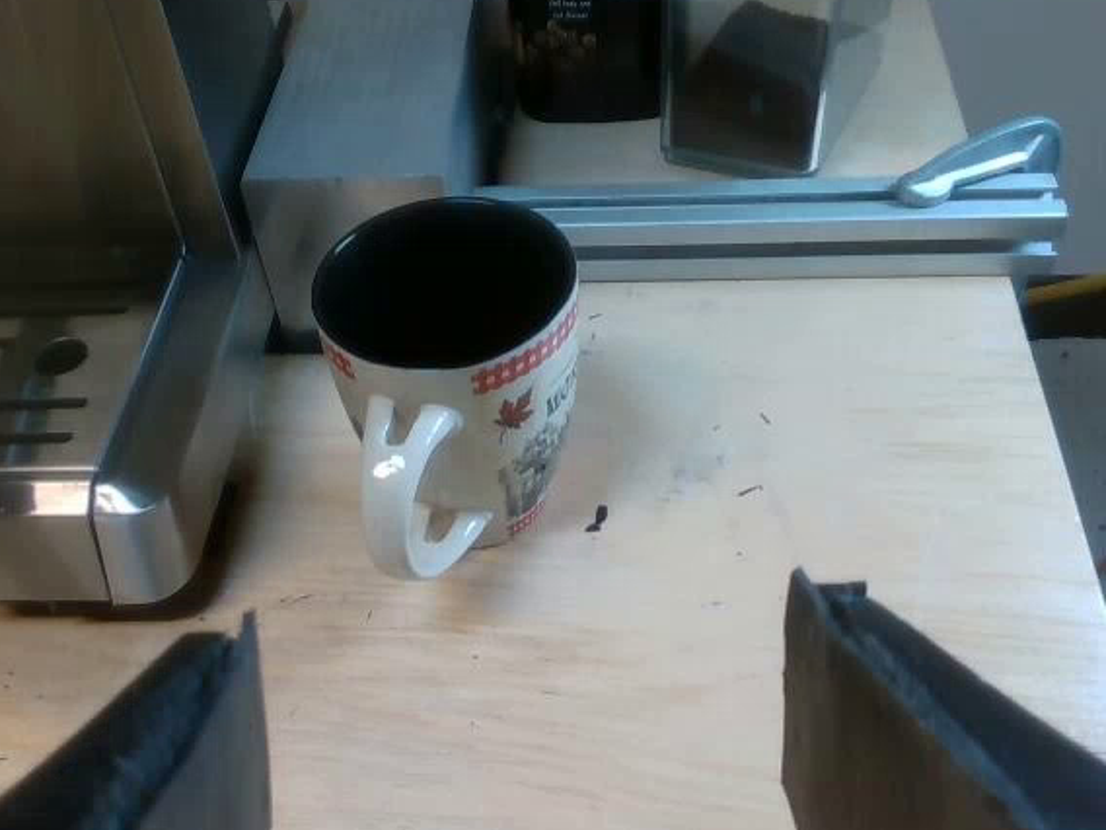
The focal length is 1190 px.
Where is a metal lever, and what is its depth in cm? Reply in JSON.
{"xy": [980, 160], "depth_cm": 47.9}
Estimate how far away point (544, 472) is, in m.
0.397
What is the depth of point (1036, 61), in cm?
124.4
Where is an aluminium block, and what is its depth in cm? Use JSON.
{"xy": [357, 108], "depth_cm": 47.4}
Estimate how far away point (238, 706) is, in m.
0.106
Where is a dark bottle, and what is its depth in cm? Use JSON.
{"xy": [585, 39], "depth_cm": 56.1}
